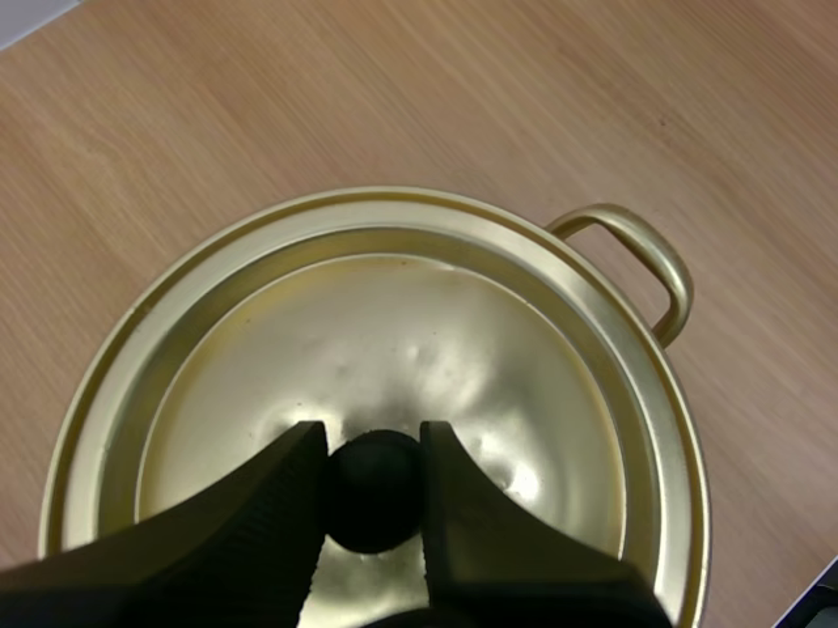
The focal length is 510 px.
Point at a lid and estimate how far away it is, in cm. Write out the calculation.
Pixel: (368, 308)
Endpoints: (97, 357), (690, 422)
Size in pixels = sqrt((690 - 97)^2 + (422 - 357)^2) = 597 px
Actual size: about 16.4 cm
Distance = focal length * actual size / size in pixels = 510 * 16.4 / 597 = 14.0 cm
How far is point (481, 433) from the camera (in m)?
0.15
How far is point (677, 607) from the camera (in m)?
0.13
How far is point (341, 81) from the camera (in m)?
0.27
